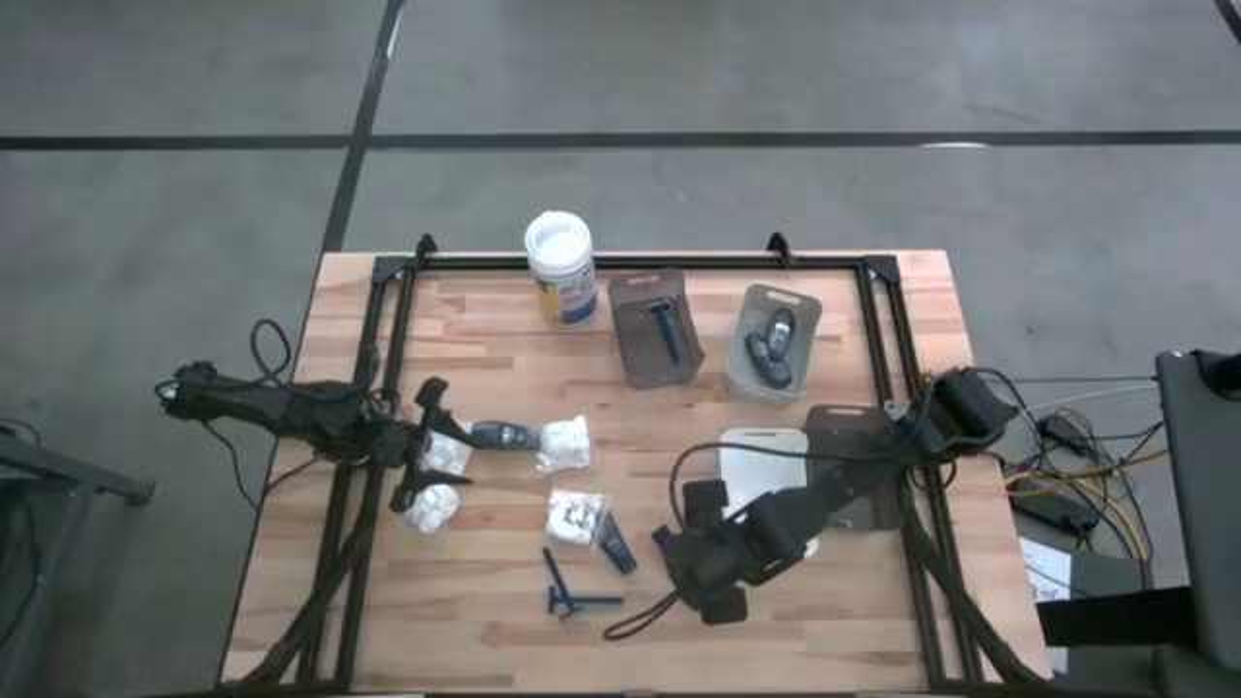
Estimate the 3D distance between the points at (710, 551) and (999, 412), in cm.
34.8
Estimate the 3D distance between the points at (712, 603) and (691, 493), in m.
0.14
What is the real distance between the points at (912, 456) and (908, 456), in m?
0.004
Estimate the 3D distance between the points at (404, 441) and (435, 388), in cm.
8.5
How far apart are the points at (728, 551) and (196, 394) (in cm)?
75.3
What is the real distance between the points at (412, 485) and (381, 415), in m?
0.11
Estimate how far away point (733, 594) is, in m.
0.82
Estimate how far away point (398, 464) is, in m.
0.80
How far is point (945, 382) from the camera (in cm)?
68.5
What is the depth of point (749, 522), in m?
0.69
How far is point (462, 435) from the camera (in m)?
0.86
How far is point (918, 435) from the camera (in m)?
0.63
